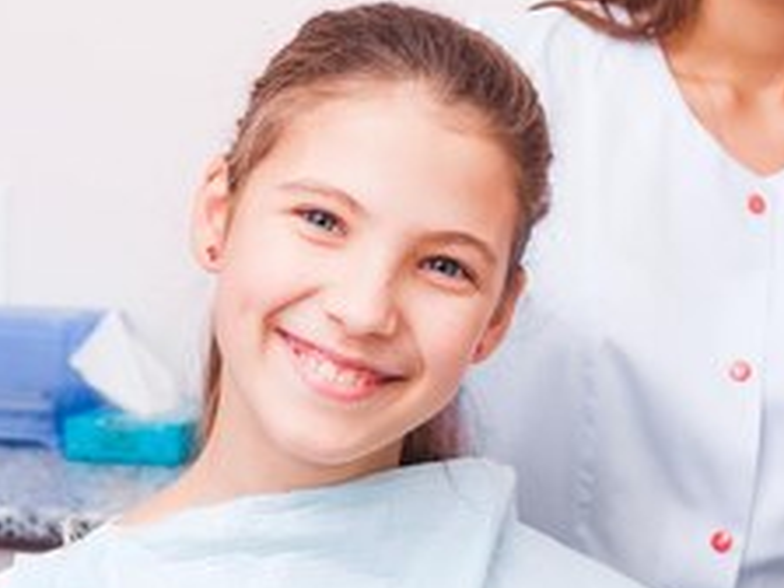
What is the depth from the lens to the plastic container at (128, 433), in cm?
230.9
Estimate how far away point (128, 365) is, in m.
2.361
